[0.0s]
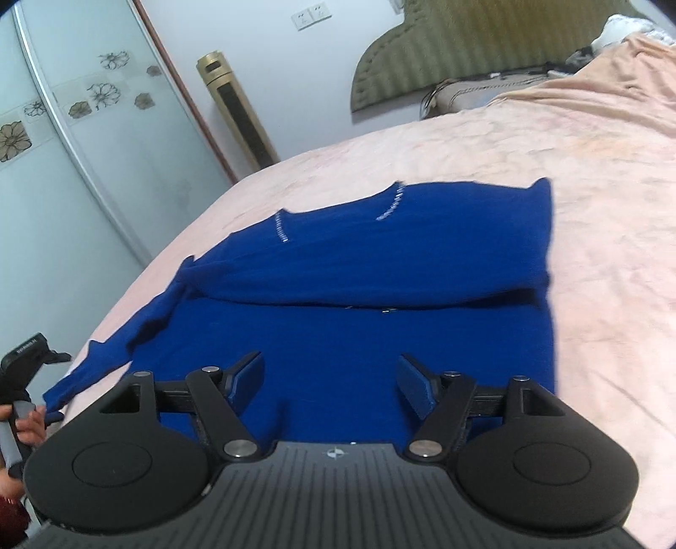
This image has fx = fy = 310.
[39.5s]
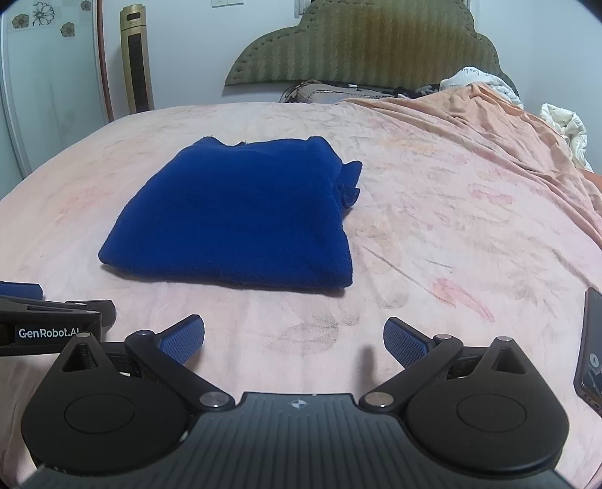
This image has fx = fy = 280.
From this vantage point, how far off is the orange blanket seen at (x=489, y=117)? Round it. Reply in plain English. Looks like 56 cm.
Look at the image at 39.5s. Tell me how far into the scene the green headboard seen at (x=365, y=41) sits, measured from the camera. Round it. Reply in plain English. 119 cm.
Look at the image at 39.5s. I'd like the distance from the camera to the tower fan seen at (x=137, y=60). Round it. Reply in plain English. About 91 cm from the camera.
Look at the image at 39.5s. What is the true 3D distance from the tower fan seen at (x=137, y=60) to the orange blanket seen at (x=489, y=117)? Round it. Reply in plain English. 142 cm or so.
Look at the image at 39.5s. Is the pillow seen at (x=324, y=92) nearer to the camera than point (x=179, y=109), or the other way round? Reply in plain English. Point (x=179, y=109) sits closer.
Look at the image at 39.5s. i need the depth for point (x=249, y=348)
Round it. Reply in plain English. The camera is 17 cm from point (x=249, y=348).
